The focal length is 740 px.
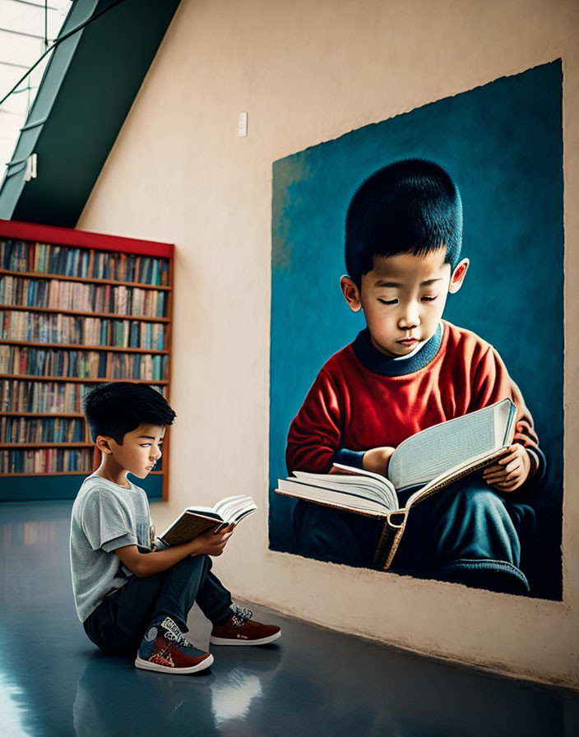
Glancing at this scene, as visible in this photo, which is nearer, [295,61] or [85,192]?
[295,61]

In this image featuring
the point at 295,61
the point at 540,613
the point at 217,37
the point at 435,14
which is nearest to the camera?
the point at 540,613

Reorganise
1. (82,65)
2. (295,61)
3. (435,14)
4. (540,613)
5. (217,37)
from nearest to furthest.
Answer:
1. (540,613)
2. (435,14)
3. (295,61)
4. (217,37)
5. (82,65)

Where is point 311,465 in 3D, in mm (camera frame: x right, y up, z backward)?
(91, -405, -3090)

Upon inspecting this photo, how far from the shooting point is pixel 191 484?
396 cm

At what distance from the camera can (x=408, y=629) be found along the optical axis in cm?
269

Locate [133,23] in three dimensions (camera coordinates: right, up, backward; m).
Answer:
(-1.22, 2.70, -5.76)

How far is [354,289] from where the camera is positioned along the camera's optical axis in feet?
9.79

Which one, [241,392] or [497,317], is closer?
[497,317]

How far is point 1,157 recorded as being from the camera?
774 centimetres

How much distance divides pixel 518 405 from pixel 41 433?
421 centimetres

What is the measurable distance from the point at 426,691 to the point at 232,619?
2.49 ft

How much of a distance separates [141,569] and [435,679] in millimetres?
993

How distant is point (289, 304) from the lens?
3270mm

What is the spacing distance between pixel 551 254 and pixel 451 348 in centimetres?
48

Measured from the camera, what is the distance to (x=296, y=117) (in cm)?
334

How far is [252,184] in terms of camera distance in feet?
11.8

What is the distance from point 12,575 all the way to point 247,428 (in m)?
1.36

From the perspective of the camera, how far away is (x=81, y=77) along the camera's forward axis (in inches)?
247

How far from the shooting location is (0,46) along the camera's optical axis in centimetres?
755

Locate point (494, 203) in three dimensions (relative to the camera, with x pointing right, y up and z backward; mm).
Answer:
(708, 569, -2541)

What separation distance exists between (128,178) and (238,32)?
7.74ft

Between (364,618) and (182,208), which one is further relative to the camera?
(182,208)
